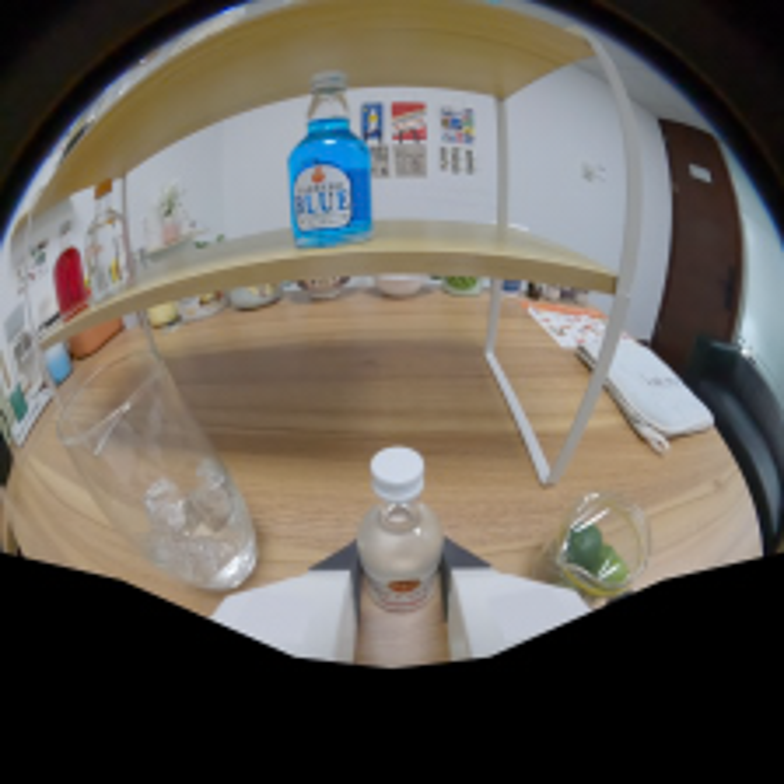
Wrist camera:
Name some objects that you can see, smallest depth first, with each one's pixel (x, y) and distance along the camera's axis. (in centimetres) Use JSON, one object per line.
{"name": "clear glass bottle", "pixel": [330, 169], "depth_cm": 10.1}
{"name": "glass with green limes", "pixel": [600, 551], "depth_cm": 11.2}
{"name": "glass with green limes", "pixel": [456, 285], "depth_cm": 54.1}

